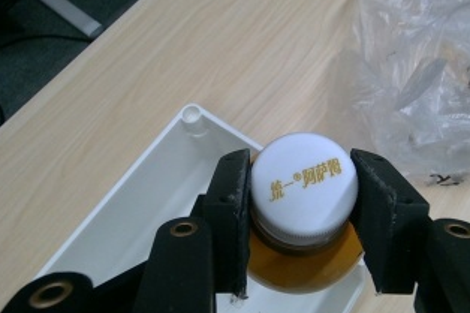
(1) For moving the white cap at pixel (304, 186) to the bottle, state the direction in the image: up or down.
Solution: down
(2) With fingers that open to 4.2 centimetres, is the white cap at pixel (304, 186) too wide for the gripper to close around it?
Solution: no
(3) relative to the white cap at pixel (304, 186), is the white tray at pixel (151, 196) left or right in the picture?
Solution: left
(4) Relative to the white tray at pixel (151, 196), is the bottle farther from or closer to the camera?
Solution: closer
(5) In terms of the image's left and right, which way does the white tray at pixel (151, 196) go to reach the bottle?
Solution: right
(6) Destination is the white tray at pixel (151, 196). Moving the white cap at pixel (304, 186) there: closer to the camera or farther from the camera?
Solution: farther
